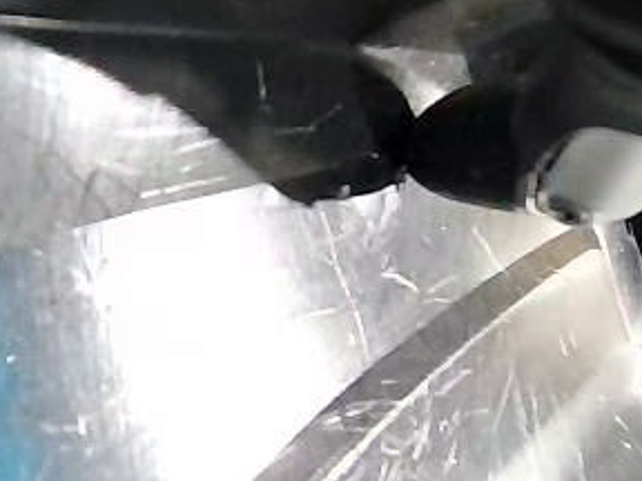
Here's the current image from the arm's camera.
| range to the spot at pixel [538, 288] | 0.137 m |
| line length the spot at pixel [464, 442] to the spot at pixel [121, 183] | 0.068 m |
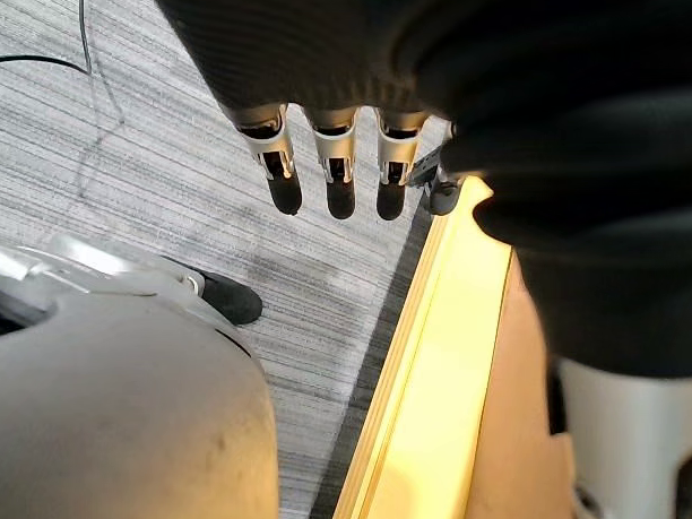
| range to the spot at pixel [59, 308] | 0.136 m |
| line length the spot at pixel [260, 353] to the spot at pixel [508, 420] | 0.370 m |
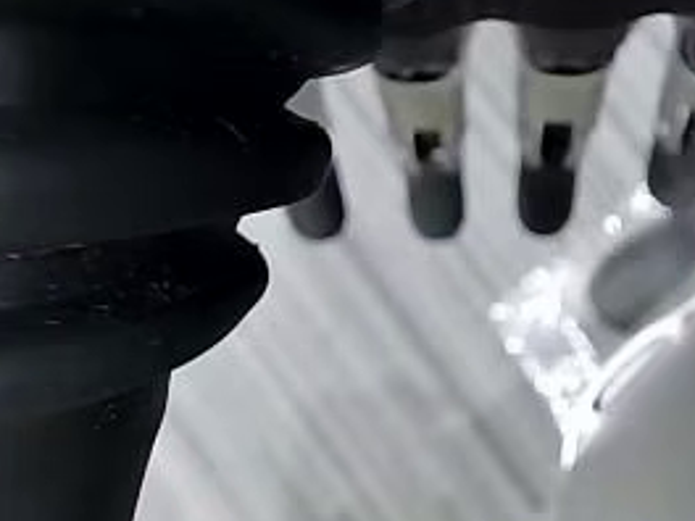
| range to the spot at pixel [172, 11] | 0.059 m |
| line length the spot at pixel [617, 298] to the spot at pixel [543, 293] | 0.052 m |
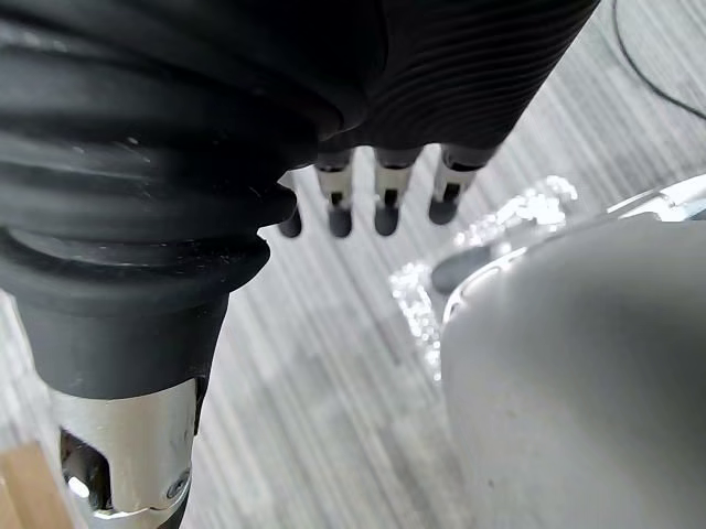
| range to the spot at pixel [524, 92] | 0.086 m |
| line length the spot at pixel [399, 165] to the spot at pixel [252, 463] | 0.708 m |
